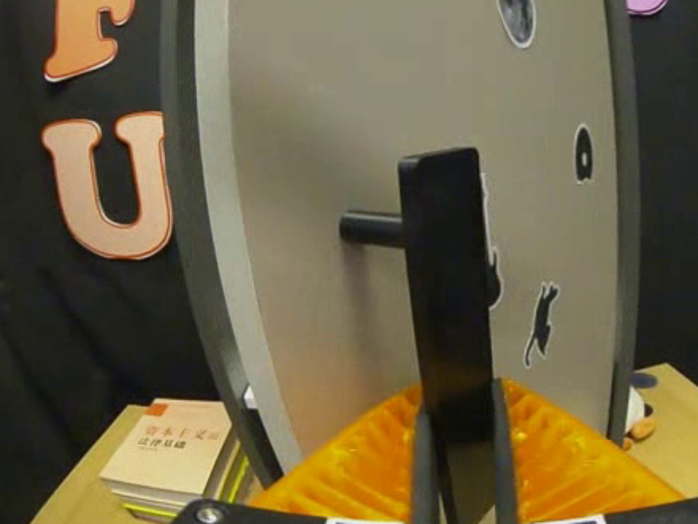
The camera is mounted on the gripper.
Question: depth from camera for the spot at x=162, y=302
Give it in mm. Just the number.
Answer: 829

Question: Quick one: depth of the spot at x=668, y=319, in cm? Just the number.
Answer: 86

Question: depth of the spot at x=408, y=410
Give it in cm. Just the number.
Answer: 14

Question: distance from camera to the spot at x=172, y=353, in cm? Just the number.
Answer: 85

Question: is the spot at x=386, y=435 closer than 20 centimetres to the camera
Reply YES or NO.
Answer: YES

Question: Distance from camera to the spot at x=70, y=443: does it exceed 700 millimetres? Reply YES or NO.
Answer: YES

